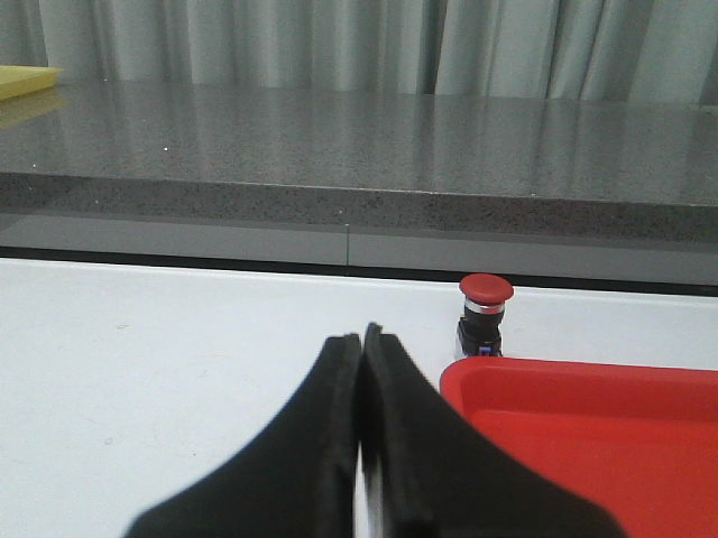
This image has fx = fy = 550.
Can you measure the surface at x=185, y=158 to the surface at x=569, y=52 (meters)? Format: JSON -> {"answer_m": 0.775}
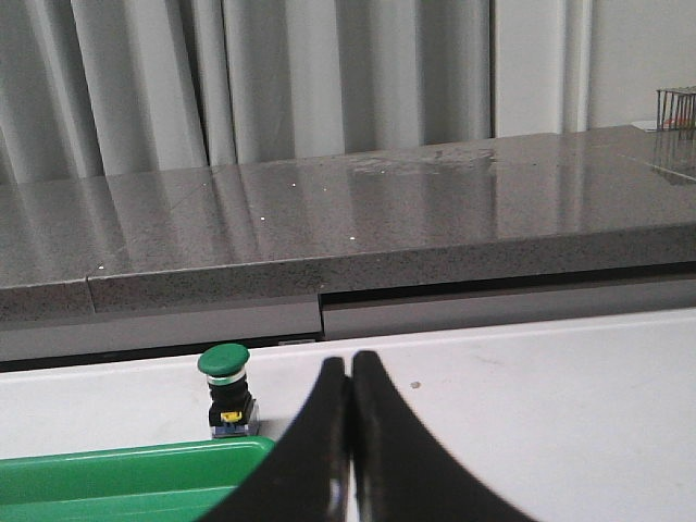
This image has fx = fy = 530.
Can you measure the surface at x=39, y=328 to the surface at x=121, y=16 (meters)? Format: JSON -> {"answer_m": 0.736}
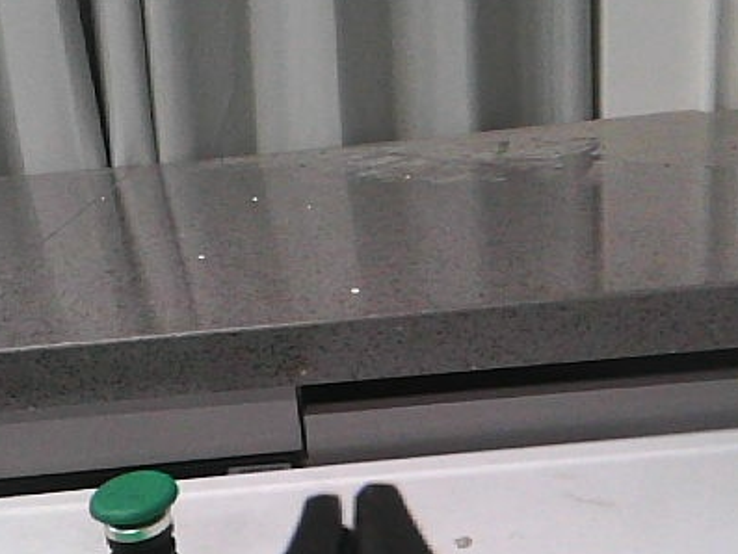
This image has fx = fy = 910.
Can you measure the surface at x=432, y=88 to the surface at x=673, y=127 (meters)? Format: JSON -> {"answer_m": 0.286}
